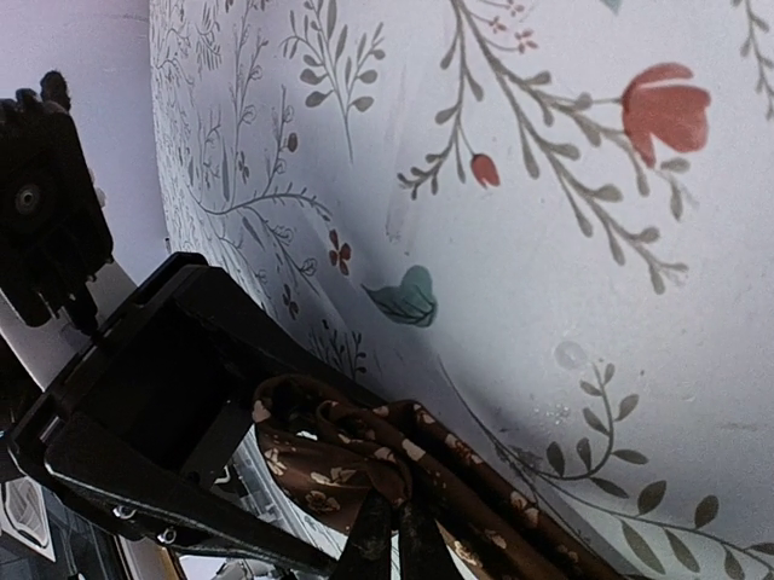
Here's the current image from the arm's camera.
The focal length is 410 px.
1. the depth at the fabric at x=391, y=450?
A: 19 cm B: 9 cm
B
